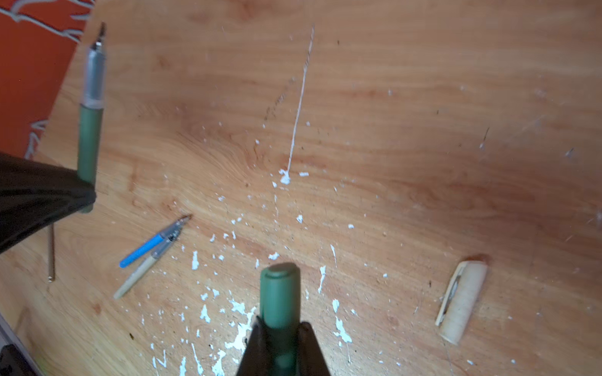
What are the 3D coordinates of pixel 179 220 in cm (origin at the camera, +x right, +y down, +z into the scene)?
(-14.9, 3.7, 30.1)

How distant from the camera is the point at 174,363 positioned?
27.0 cm

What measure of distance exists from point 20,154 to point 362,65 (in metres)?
0.693

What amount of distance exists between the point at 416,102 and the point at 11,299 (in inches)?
26.52

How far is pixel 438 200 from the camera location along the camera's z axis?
0.220 metres

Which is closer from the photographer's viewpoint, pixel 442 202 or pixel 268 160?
pixel 442 202

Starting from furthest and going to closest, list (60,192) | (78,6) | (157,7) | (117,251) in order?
(78,6), (157,7), (117,251), (60,192)

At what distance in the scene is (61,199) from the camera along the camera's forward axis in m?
0.159

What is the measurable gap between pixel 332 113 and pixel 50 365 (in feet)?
1.644

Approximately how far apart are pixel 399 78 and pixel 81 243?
0.480m

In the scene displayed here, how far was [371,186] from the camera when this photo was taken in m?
0.241

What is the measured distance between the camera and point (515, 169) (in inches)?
8.16

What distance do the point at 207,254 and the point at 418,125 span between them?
251 mm

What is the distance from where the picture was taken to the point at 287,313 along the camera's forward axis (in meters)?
0.085

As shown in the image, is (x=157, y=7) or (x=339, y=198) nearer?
(x=339, y=198)

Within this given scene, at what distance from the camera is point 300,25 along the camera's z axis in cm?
31.1

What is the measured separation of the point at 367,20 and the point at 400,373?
311 millimetres

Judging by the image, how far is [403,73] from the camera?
0.254 metres

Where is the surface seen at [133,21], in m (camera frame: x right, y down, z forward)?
(-0.309, -0.288, 0.451)

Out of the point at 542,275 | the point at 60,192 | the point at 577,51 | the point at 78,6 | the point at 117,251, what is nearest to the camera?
the point at 60,192

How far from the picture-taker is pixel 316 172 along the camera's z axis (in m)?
0.262

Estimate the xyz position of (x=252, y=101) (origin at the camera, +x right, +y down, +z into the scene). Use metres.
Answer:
(-0.060, -0.099, 0.312)

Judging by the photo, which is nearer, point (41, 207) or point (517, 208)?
point (41, 207)
